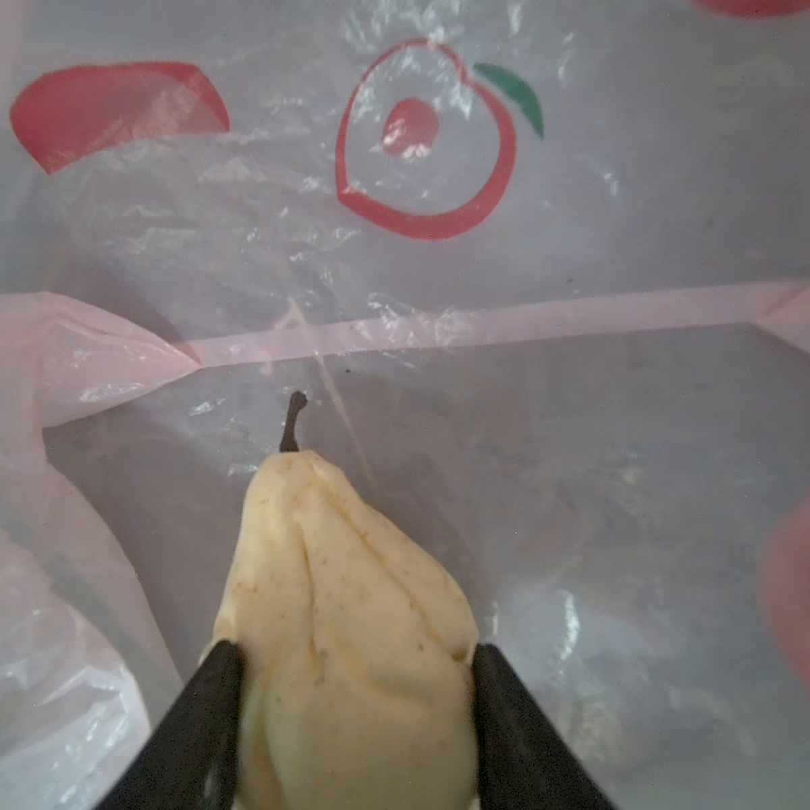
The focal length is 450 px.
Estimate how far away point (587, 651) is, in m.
0.139
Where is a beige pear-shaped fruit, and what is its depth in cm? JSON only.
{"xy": [345, 614], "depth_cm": 8.3}
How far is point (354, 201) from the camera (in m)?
0.138
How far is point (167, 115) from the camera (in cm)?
14.3
